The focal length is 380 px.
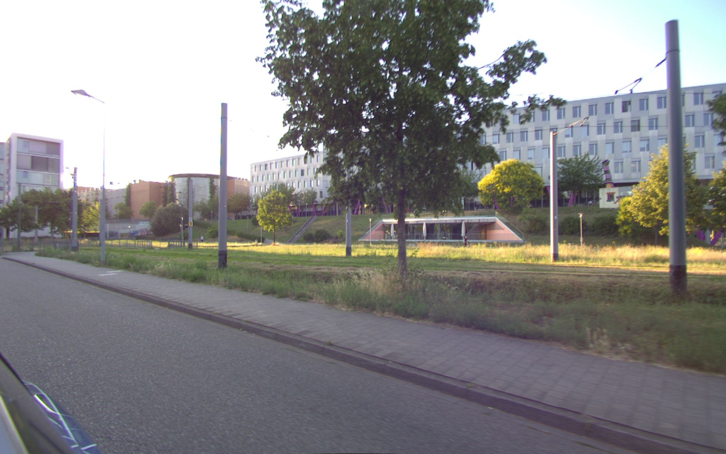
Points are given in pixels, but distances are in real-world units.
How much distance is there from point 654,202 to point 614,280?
28.0 metres

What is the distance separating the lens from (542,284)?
9.86 m

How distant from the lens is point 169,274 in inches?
489

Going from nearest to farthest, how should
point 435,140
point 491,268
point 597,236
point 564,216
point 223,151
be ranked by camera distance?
point 435,140, point 491,268, point 223,151, point 597,236, point 564,216

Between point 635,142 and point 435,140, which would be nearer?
point 435,140

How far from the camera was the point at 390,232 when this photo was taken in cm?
7191

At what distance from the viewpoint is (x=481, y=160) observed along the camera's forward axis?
7.47 m

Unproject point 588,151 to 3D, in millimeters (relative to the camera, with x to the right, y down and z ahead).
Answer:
(44491, -13967, 72655)

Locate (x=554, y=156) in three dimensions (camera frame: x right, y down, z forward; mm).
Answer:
(9573, -3254, 18309)

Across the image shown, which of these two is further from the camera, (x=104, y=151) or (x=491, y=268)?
(x=104, y=151)

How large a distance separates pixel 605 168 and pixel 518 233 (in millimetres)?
17134

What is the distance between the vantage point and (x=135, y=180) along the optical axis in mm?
31494

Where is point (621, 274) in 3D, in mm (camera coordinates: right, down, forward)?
(8390, 1490, 11981)

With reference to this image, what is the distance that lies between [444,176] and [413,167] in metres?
0.63

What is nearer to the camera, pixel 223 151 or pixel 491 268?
pixel 491 268

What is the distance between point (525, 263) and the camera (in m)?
16.7

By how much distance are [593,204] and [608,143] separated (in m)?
17.3

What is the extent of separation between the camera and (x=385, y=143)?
7257 millimetres

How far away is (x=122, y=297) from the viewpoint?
952 centimetres

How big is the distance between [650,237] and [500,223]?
66.2ft

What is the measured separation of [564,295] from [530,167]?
59.9 metres

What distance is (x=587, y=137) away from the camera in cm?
7288

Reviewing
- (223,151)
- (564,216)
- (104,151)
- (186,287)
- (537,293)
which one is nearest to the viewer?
(537,293)
